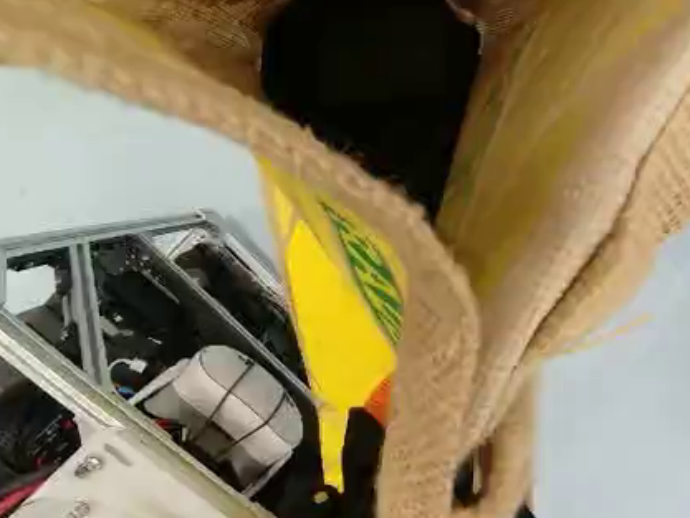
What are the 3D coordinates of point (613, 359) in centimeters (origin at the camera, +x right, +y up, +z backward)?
(64.4, -23.8, -84.1)

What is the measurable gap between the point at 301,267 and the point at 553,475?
3.323 ft

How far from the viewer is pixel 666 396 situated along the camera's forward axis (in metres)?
0.840

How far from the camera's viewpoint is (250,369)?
1.609ft

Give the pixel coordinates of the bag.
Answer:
[432, 361]

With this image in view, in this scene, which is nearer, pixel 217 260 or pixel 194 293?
pixel 194 293

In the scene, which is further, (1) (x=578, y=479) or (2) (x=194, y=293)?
(1) (x=578, y=479)

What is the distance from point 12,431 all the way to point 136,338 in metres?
0.166

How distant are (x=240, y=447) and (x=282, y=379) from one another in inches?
5.27

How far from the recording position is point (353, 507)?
110 millimetres

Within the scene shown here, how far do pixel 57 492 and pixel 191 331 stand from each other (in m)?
0.244

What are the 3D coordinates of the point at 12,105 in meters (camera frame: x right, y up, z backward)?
(-0.634, 0.286, -0.909)

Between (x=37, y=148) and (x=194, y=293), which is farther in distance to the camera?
(x=37, y=148)

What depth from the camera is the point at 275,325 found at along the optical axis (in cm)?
76.1

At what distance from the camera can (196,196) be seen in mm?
895

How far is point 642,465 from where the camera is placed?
2.866ft

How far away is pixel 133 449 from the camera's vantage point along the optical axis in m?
0.324

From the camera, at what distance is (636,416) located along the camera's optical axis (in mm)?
856
